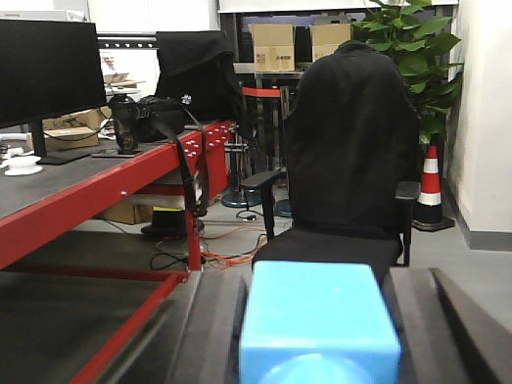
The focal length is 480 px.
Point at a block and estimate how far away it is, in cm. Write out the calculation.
Pixel: (319, 317)
Endpoints: (239, 342), (400, 342)
Size in the image = 400 − 239 = 161 px
Real size ≈ 2.7 cm
Depth = focal length × real size / size in the image = 480 × 2.7 / 161 = 8.0 cm
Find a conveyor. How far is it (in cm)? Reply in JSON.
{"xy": [88, 199], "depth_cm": 138.6}
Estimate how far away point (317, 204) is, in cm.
195.2
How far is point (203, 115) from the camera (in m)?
2.337
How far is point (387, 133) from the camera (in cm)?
187.5
